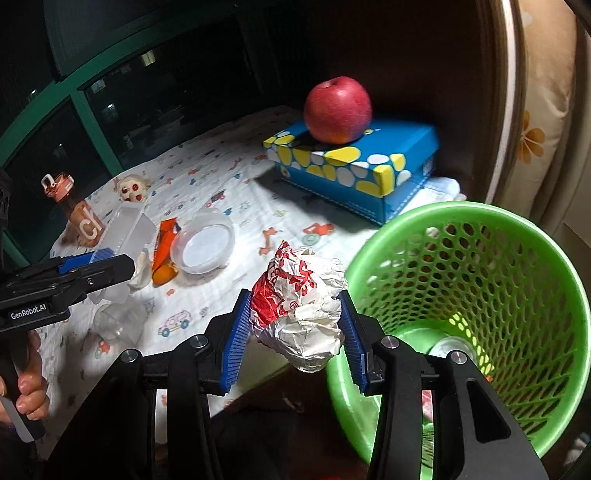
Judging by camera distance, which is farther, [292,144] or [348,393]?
[292,144]

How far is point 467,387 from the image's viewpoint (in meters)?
0.050

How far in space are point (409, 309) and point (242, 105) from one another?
2.681ft

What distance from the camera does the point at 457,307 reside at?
293 millimetres

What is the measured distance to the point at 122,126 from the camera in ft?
1.815

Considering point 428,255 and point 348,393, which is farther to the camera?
point 428,255

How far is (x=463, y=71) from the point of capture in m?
0.179

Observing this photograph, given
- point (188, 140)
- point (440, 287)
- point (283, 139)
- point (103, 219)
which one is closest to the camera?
point (440, 287)

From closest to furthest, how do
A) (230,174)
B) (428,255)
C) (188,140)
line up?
(428,255)
(230,174)
(188,140)

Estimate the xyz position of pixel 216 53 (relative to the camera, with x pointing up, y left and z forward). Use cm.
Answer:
(62.3, 26.3, 58.9)

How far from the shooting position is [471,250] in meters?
0.227

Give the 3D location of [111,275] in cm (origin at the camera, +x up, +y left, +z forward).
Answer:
(-2.4, 12.4, 12.5)

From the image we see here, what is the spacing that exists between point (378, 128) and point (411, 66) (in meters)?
0.110

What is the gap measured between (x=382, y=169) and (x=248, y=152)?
0.421 meters

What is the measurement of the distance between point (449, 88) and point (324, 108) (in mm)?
173

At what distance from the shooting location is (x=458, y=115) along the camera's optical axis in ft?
0.748

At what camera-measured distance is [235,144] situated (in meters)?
0.622

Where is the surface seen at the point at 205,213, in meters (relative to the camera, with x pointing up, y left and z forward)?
(0.043, 0.146, 0.370)

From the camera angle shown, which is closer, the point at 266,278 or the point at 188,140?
the point at 266,278

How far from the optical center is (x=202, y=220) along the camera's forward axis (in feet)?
1.164

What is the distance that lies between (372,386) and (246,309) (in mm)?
64

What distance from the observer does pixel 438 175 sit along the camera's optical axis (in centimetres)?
30.7

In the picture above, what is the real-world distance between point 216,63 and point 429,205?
0.793 m
